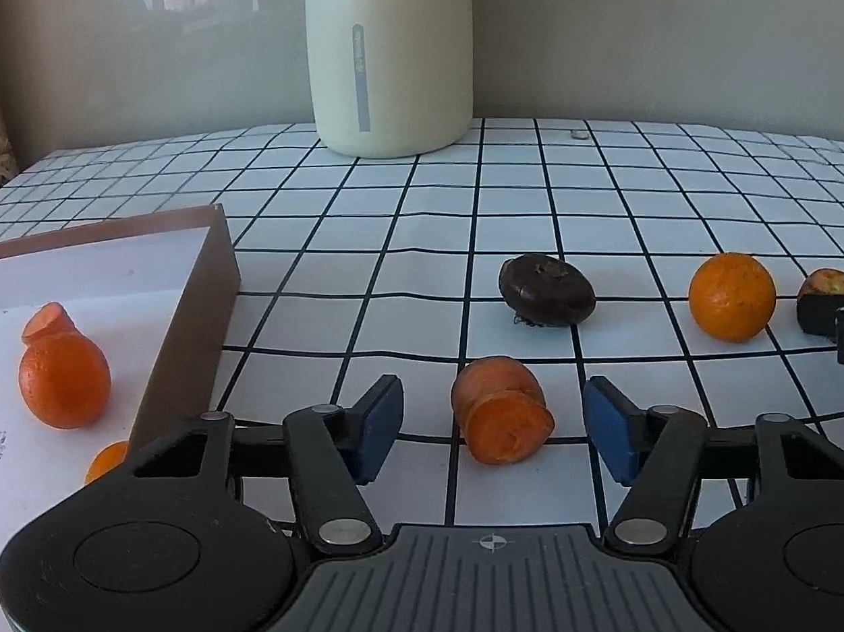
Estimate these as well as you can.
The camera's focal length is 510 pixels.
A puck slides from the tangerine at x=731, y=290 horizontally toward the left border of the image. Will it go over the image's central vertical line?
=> yes
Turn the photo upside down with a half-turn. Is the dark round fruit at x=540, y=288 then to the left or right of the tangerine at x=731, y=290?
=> right
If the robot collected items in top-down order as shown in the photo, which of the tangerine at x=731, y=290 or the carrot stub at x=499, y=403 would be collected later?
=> the carrot stub
